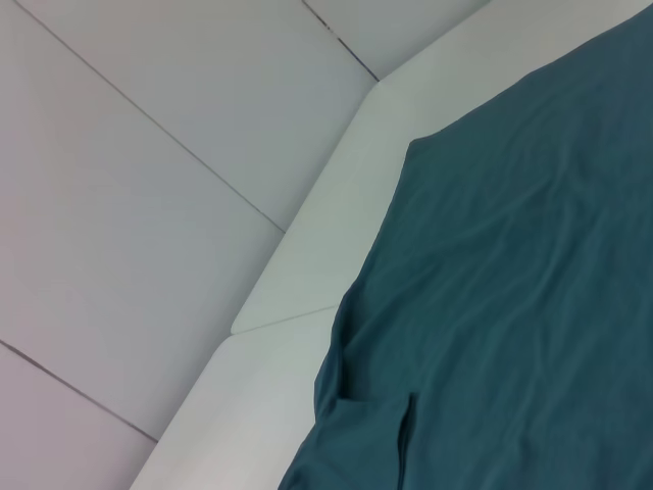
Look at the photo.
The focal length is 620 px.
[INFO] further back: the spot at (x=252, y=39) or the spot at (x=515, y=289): spot at (x=252, y=39)
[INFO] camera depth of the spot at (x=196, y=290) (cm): 95.3
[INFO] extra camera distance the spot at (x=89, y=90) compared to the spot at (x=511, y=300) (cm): 45.0
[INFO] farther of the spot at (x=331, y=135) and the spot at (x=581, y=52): spot at (x=331, y=135)
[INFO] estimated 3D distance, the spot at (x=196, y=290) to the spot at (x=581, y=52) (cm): 62.1
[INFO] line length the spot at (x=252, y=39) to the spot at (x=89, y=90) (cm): 31.0
